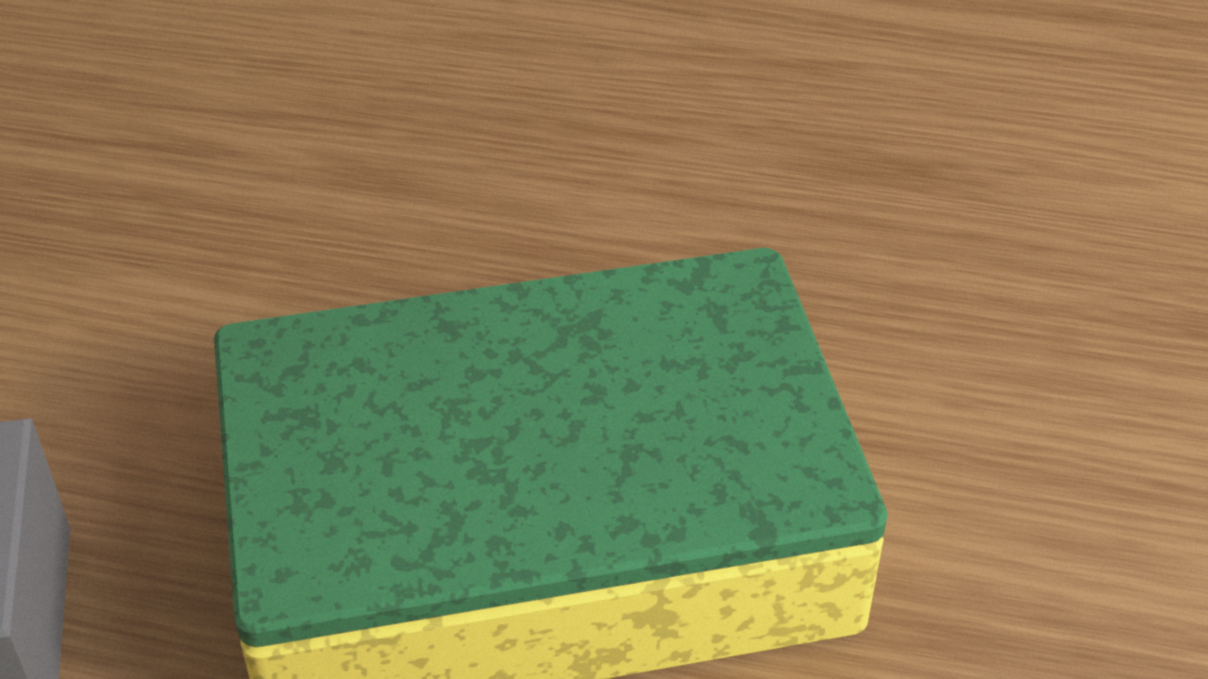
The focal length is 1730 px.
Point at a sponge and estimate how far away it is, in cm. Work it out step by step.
Pixel: (544, 479)
Edges: (228, 528), (856, 438)
Apparent size = sqrt((856 - 228)^2 + (528 - 438)^2) = 634 px
Actual size ≈ 11.0 cm
Depth = focal length * actual size / apparent size = 1730 * 11.0 / 634 = 30.0 cm
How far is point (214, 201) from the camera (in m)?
0.403
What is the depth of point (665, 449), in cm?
30.5
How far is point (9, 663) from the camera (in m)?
0.284
